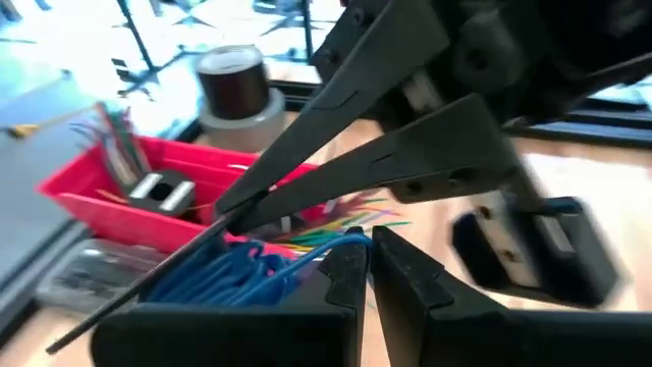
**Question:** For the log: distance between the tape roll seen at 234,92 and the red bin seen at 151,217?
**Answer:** 239 millimetres.

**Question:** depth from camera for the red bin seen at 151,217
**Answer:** 294 millimetres.

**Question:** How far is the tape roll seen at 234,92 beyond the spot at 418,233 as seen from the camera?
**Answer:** 78 millimetres.

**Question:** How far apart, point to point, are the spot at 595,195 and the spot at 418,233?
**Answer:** 236 millimetres.

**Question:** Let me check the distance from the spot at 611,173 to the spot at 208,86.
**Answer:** 566 millimetres.

